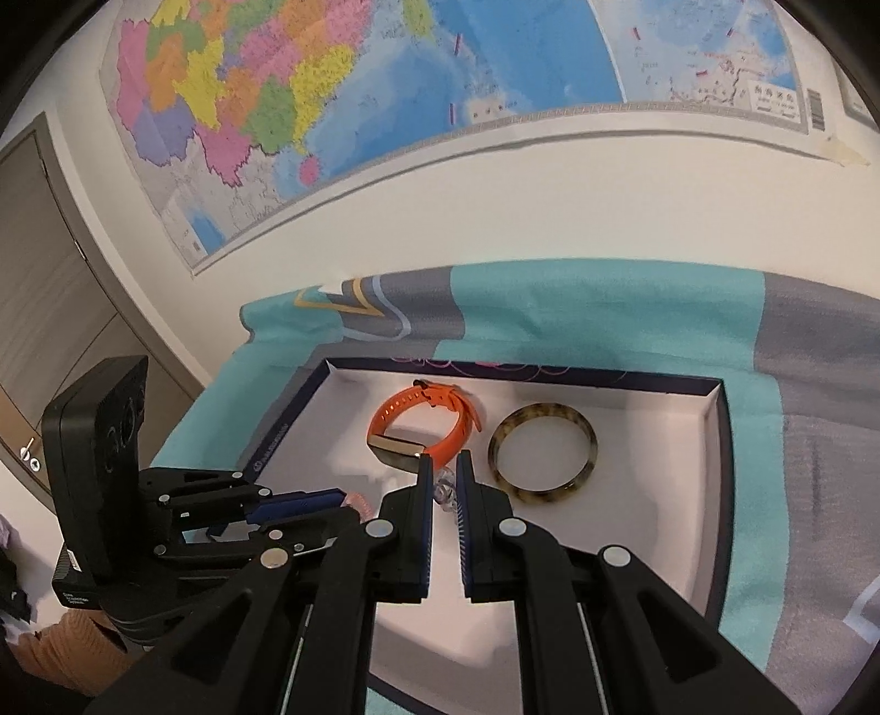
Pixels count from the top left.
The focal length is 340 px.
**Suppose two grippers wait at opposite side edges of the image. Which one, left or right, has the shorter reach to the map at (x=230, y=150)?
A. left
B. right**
A.

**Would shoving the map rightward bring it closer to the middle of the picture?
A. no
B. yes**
B.

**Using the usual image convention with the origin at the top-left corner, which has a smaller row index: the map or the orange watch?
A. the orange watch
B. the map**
B.

